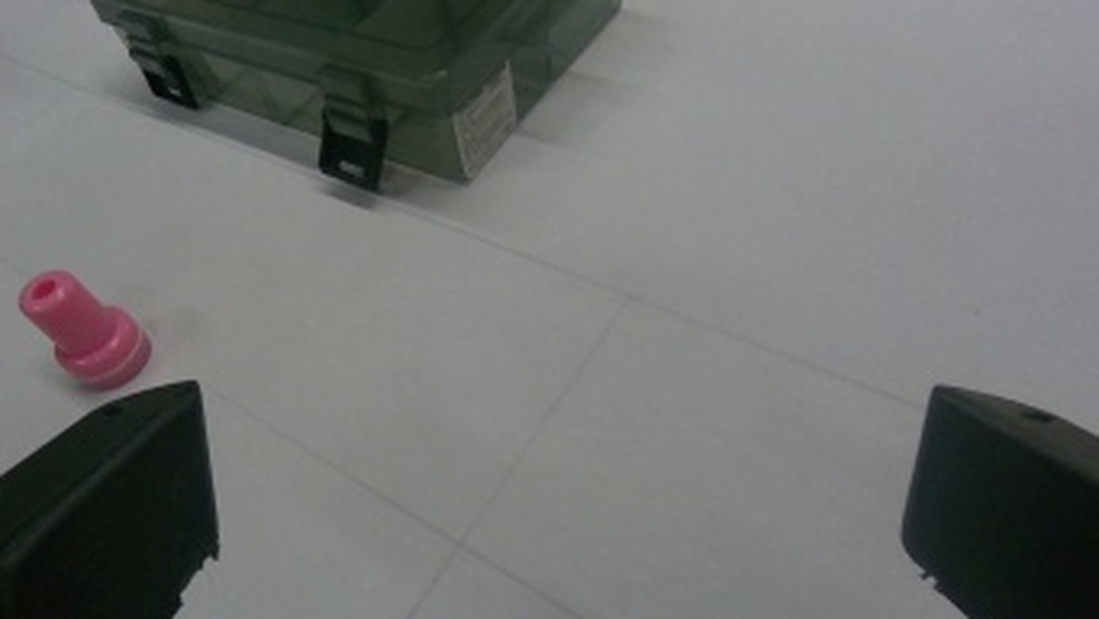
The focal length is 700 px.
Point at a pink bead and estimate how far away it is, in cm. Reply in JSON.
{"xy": [101, 343], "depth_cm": 22.2}
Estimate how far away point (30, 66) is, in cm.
36.5
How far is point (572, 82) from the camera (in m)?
0.28
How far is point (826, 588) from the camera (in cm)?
16.3
